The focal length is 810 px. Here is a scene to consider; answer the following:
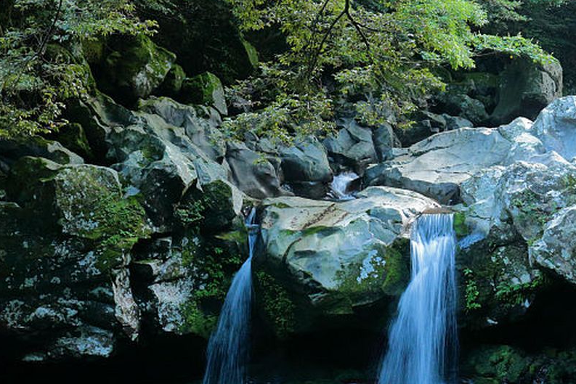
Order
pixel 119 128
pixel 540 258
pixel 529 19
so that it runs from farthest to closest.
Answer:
pixel 529 19 > pixel 119 128 > pixel 540 258

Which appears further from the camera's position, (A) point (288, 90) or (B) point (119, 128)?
(B) point (119, 128)

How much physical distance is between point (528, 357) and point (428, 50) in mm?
5399

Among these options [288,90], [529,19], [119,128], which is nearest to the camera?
[288,90]

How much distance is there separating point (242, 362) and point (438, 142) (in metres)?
8.86

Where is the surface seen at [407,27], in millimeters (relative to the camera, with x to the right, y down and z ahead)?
(1394, -1908, 9294)

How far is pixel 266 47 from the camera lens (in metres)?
20.2

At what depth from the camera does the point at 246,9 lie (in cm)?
890

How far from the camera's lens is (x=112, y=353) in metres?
12.9

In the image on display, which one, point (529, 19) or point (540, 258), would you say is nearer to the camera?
point (540, 258)

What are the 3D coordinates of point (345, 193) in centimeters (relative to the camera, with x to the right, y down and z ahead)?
(137, 4, 1904)

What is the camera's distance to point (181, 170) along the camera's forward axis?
13.9 m

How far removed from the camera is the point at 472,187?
15278 mm

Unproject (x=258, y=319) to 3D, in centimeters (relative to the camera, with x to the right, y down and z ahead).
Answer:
(-51, 222, 1408)

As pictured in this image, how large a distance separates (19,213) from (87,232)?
3.56 ft

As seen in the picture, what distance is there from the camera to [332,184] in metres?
19.4

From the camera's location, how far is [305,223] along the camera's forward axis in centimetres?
1406

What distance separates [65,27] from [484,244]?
7291mm

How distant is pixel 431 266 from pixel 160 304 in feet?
14.9

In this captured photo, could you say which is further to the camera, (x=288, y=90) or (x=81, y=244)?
(x=81, y=244)

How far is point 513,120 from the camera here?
20815mm

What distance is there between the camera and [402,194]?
1575 cm

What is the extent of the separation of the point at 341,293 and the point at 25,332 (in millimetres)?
4969
